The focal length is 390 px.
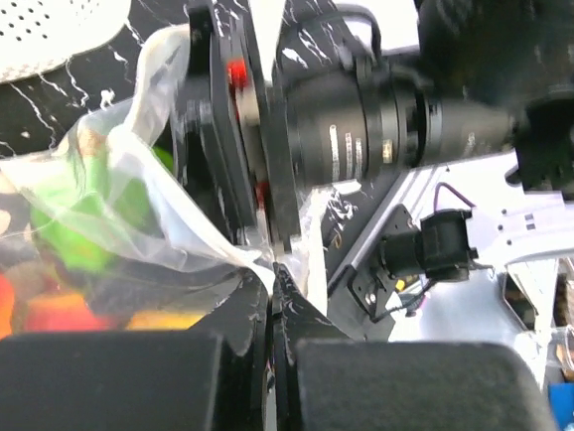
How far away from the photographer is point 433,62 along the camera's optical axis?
15.1cm

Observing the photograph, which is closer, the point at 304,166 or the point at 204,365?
the point at 204,365

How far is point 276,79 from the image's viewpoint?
0.433ft

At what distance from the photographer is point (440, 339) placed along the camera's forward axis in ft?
2.077

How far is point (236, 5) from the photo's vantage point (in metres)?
0.505

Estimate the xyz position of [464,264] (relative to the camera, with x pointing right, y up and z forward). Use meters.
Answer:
(0.209, -0.058, 0.459)

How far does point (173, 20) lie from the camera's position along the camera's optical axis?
17.02 inches

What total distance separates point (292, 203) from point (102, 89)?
291 mm

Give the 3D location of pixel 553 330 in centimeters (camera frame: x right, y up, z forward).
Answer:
(55.9, -24.1, 81.5)

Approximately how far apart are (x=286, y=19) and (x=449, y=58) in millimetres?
489

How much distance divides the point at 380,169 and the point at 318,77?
0.047 m

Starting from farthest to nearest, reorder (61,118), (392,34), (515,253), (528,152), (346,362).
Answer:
(392,34) > (515,253) > (61,118) > (528,152) > (346,362)

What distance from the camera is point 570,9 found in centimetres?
10.3

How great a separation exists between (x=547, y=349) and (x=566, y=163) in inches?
33.41

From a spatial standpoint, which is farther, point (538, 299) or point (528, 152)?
point (538, 299)

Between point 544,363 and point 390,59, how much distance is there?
0.920m

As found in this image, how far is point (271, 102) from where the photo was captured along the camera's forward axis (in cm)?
13.1

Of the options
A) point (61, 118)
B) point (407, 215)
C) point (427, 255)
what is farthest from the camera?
point (407, 215)

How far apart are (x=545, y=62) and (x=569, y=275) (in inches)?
64.39

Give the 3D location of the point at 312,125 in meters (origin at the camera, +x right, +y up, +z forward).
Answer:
(0.010, 0.036, 0.154)

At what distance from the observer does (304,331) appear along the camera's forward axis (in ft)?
0.273

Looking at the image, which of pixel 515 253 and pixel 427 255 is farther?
pixel 427 255

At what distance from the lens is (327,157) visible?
0.525 ft
